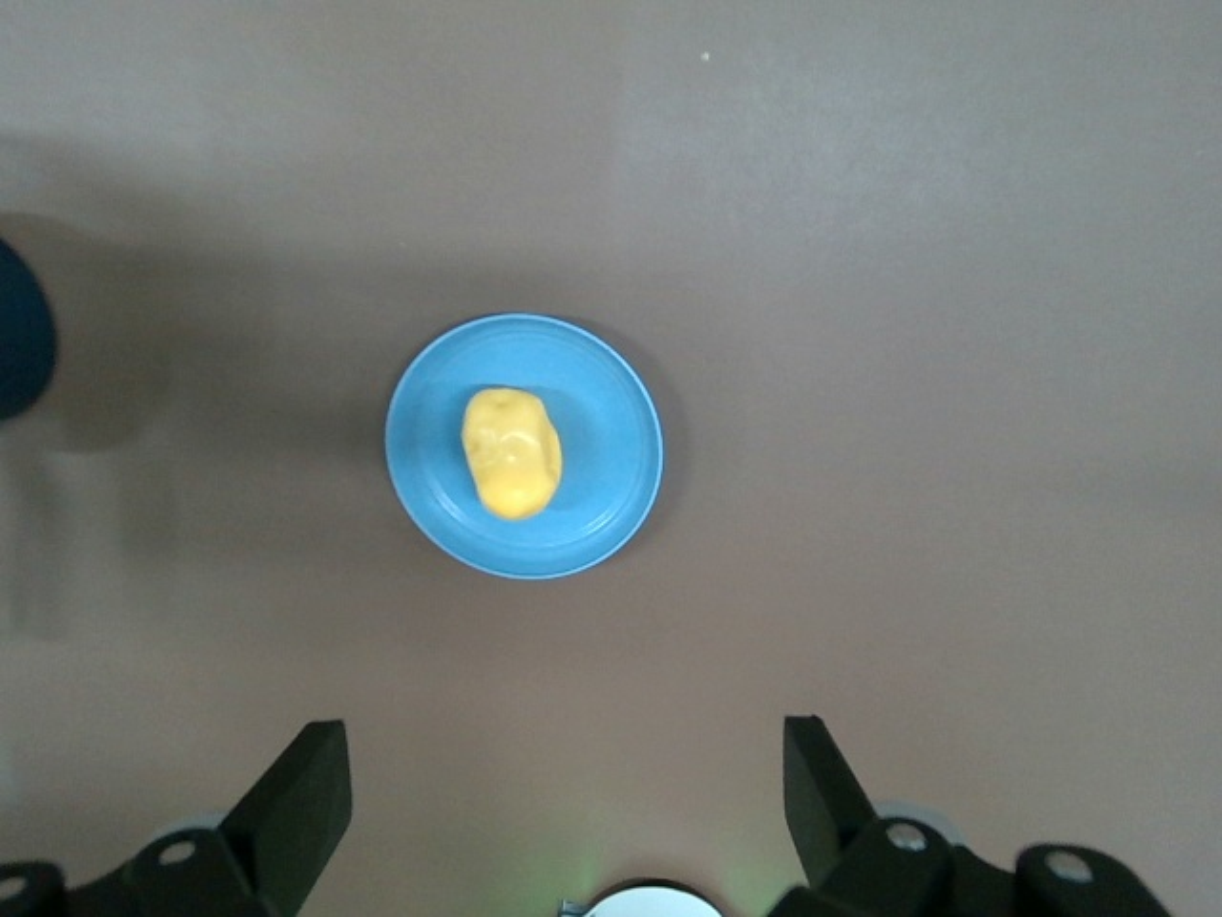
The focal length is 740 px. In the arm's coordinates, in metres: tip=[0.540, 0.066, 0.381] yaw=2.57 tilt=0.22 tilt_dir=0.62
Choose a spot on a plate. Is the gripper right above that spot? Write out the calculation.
Plate: pixel (600, 405)
Spot straight below the gripper: (637, 381)
Error right in the image ≈ -0.027 m
Error up in the image ≈ -0.020 m
Image right, in the arm's axes = (cos(yaw), sin(yaw)) = (cos(2.57), sin(2.57)) = (-0.841, 0.541)
Image up, in the arm's axes = (-sin(yaw), cos(yaw)) = (-0.541, -0.841)
Move = error right × image right + error up × image up = -0.027 × (-0.841, 0.541) + (-0.020) × (-0.541, -0.841) = (0.034, 0.002) m
New position = tip + move = (0.540, 0.066) + (0.034, 0.002) = (0.574, 0.068) m
Distance to move = √(0.034² + 0.002²) = 0.034 m
Lined up (within 0.02 m)? 0.034 ≥ 0.02, so no
